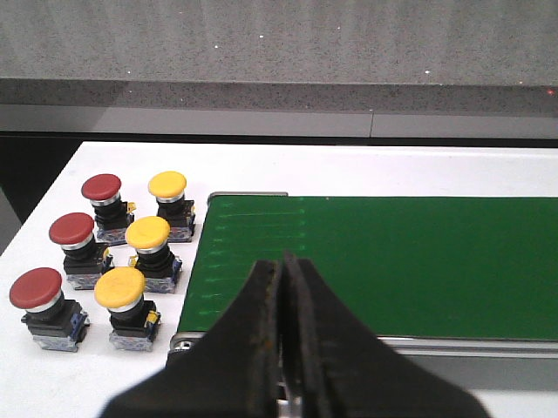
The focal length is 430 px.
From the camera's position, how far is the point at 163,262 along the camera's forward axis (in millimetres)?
400

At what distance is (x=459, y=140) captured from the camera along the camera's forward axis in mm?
599

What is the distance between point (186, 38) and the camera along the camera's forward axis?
2.185 ft

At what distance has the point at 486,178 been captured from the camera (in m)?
0.54

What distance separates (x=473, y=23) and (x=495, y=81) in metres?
0.22

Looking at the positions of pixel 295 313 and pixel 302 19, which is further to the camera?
pixel 302 19

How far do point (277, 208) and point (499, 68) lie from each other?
37.1cm

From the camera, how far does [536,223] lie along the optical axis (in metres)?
0.38

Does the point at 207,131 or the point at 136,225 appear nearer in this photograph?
the point at 136,225

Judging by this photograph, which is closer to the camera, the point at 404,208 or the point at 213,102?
the point at 404,208

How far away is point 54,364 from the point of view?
36.7 cm

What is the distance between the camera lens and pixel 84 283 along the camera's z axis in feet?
1.37

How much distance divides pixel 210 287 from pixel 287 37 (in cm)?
45.7

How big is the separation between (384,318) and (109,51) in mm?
542

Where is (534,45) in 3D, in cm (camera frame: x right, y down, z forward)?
(36.5, -20.7, 61.9)

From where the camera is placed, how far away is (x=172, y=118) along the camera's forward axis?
602 millimetres

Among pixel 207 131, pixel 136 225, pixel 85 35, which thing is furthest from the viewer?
pixel 85 35

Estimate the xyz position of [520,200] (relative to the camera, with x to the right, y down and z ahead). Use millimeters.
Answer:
(226, 10, 405)

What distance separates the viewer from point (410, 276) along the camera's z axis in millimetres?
341

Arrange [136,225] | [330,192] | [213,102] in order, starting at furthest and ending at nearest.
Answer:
[213,102]
[330,192]
[136,225]

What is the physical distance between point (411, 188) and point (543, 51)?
289 millimetres

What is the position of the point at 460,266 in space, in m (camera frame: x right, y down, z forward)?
(0.146, 0.062, 0.348)

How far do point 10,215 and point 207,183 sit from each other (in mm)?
444
